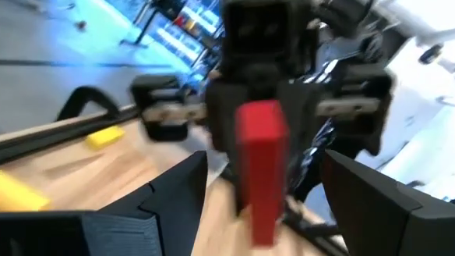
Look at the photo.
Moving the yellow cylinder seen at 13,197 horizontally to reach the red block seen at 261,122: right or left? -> Right
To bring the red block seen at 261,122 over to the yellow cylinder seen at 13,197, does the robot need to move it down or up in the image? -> Down
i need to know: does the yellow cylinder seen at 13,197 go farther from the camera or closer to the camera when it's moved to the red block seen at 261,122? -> Closer
